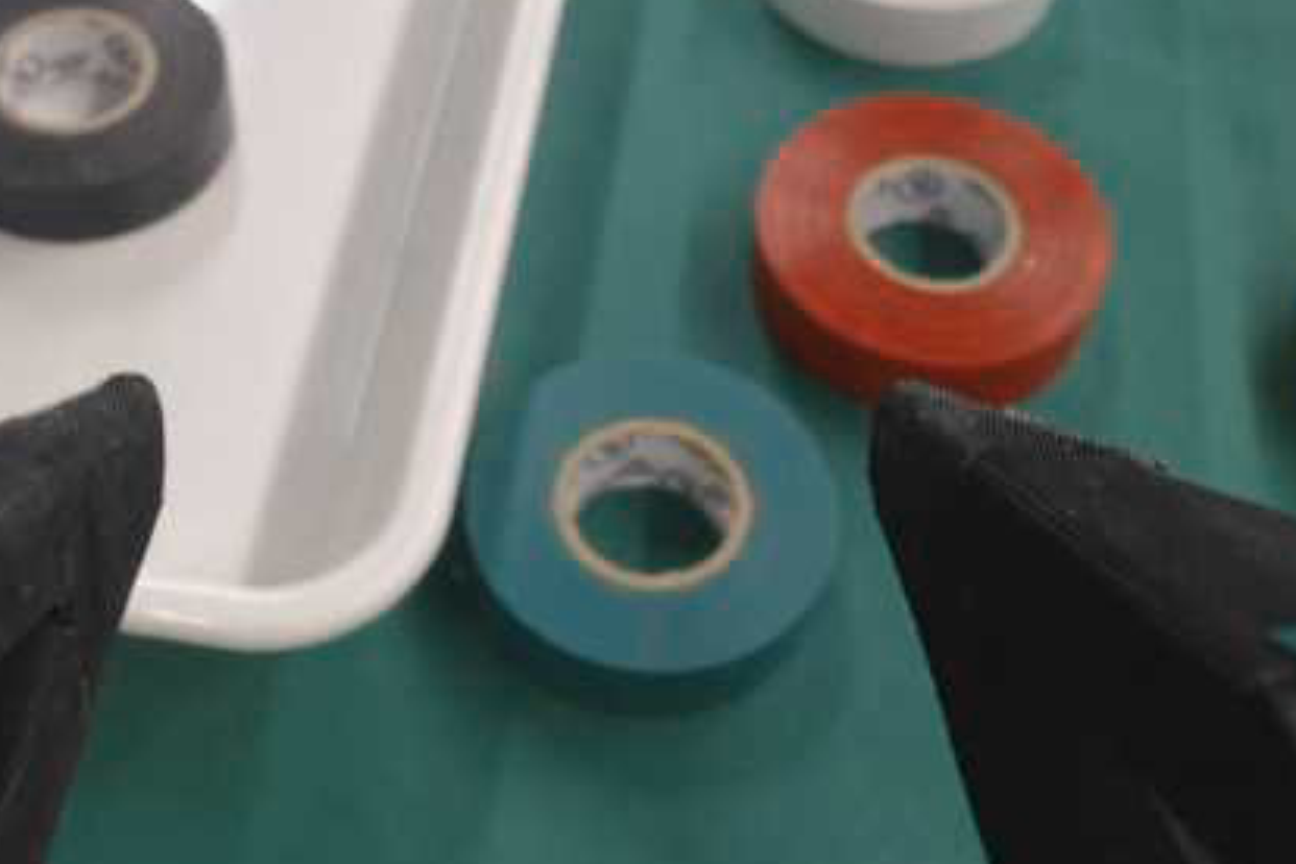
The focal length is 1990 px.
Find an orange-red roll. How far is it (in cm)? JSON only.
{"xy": [893, 158], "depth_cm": 42.4}
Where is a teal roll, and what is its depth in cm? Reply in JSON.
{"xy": [677, 424], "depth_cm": 37.9}
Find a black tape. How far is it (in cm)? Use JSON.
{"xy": [73, 92], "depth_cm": 44.6}
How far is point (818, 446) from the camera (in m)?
0.399
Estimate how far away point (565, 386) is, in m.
0.385
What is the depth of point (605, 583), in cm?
35.8
